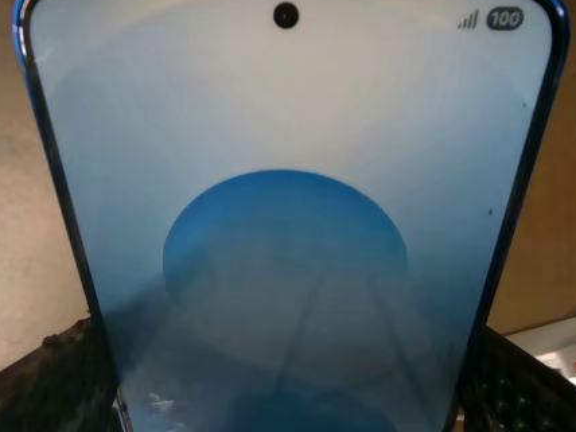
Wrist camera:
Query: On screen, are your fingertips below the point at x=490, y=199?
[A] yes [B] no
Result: [A] yes
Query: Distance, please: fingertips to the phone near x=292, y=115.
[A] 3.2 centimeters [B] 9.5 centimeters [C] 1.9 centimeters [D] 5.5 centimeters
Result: [D] 5.5 centimeters
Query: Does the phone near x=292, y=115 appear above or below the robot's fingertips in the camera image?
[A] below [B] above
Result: [B] above
